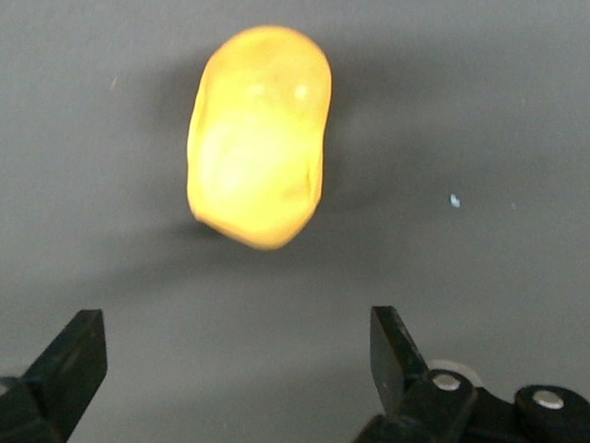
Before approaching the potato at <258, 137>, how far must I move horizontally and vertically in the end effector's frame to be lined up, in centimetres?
Right 0.6cm; up 6.9cm.
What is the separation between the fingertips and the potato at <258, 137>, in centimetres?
7.4cm.
